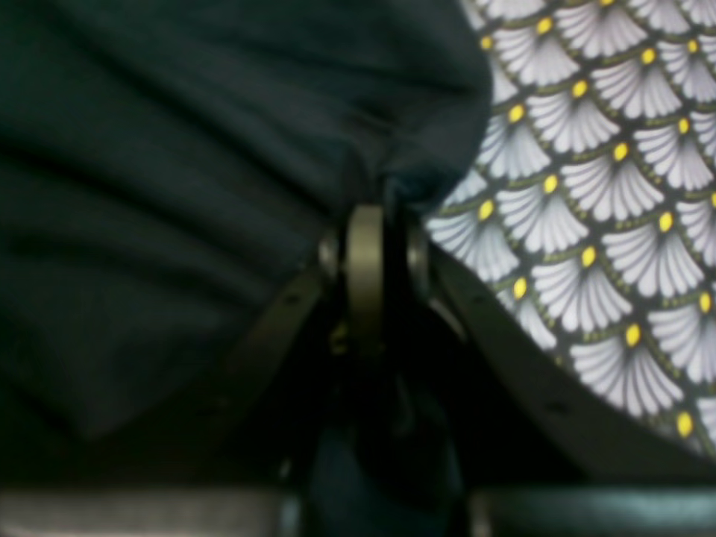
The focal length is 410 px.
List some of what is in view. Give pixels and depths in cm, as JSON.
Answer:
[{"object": "cloth", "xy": [133, 186], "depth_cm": 12.4}]

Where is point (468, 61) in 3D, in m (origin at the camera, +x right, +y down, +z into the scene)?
(0.036, -0.066, 0.128)

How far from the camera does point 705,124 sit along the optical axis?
144 mm

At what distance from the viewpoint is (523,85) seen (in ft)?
0.471

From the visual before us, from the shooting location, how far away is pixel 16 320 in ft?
0.378

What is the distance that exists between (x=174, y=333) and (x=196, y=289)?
1.3 cm

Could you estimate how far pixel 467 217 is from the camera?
13.3cm

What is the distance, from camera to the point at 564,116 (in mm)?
142

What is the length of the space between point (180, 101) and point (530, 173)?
115 mm

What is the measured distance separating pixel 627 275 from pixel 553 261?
0.027m

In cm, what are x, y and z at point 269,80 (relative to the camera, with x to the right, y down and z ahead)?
(-2.8, -6.0, 13.2)

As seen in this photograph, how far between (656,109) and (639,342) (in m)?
0.088

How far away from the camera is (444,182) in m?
0.123

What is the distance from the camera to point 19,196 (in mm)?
123

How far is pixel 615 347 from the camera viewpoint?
12.7 cm
